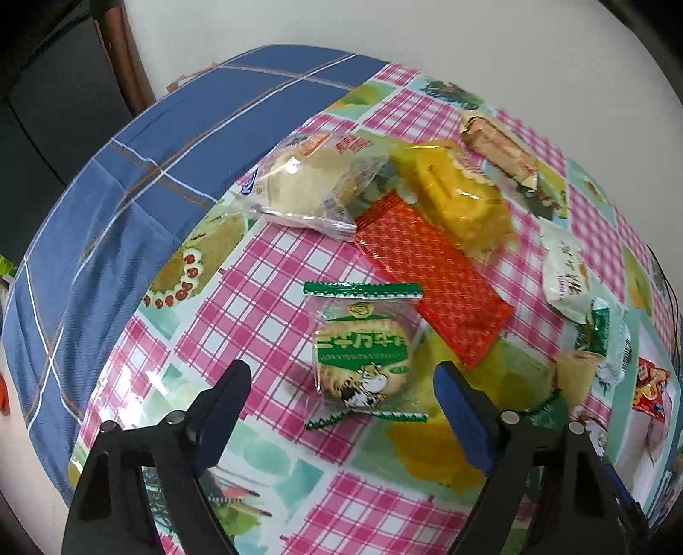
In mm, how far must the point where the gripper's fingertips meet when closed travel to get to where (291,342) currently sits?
32

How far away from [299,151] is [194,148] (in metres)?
0.16

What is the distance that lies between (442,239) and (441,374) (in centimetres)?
9.6

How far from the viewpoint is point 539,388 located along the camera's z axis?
0.461 ft

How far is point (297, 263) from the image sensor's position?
163 millimetres

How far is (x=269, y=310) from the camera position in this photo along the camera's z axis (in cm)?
15.1

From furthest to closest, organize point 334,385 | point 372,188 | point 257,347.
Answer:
point 372,188 > point 257,347 > point 334,385

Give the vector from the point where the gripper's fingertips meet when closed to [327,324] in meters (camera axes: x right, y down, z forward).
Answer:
(-0.006, -0.019, 0.000)

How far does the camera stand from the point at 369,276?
0.16 metres

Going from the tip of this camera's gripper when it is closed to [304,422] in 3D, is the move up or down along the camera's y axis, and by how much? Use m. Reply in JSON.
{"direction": "down", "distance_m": 0.035}

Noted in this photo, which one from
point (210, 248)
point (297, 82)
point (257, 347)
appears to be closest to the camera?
point (257, 347)

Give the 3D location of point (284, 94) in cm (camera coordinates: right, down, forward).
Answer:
(-6.6, -23.6, 24.1)

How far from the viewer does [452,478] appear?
0.12 meters

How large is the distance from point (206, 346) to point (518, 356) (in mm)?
203

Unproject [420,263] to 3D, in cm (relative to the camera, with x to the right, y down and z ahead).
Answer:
(4.8, -1.8, 15.4)

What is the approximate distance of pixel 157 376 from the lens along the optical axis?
0.13 m

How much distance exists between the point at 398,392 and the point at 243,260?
0.403 ft

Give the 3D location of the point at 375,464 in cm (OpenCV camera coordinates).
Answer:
(1.9, 9.5, 12.3)

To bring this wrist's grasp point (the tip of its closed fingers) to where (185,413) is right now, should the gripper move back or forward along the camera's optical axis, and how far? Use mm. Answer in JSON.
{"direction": "back", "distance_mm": 65}

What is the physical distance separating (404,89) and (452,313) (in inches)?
11.35

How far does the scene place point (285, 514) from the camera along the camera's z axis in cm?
10.8

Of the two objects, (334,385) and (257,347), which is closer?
(334,385)

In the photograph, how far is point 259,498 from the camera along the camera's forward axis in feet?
0.36

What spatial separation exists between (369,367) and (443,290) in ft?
0.22

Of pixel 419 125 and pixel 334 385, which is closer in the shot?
pixel 334 385

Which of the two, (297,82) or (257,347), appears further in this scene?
(297,82)

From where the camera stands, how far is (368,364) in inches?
4.88
